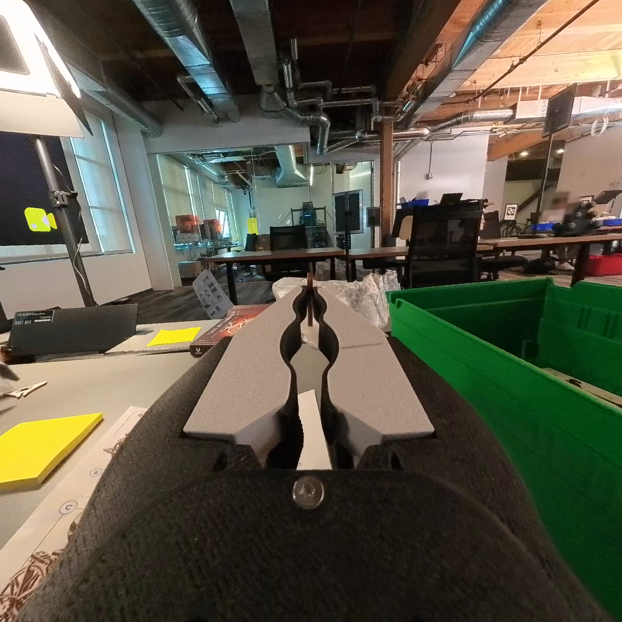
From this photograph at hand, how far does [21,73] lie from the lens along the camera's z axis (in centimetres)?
36.7

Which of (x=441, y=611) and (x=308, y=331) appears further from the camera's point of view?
(x=308, y=331)

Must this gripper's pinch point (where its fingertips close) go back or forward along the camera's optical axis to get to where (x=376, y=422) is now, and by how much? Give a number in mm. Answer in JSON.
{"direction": "back", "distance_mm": 87}

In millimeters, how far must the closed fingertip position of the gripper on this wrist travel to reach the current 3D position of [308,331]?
235

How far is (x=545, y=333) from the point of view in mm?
322

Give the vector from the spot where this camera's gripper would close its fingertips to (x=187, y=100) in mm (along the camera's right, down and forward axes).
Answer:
(-2064, -3497, 4194)

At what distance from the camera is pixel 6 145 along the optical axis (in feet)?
4.76

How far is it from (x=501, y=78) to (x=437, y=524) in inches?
228.22

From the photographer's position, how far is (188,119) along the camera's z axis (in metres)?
4.42

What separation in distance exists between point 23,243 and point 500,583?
2292 millimetres

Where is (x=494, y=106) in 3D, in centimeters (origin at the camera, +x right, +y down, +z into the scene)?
(337.6, -377.6, 480.8)

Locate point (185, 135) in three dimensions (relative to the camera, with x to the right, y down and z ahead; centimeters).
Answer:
(-215.5, -301.4, 449.1)

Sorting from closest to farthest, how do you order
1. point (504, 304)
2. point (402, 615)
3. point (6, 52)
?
point (402, 615) → point (504, 304) → point (6, 52)

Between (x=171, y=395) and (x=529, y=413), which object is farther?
(x=529, y=413)

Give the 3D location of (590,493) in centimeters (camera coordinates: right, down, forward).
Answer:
(12.1, 7.9, 11.3)

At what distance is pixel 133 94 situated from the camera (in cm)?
414.0

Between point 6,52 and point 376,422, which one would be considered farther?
point 6,52

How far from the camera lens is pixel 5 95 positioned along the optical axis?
0.53 meters

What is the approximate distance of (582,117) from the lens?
4.55m

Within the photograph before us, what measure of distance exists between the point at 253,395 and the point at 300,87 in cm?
498.6

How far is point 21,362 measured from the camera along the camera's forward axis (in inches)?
21.20

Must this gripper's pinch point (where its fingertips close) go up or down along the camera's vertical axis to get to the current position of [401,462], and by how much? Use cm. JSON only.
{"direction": "down", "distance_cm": 4.8}

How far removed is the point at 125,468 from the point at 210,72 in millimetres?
4291

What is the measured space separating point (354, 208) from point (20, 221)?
6.793 feet

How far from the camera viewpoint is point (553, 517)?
0.441ft

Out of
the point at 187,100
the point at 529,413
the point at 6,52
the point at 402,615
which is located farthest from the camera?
the point at 187,100

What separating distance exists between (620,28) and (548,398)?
5.96m
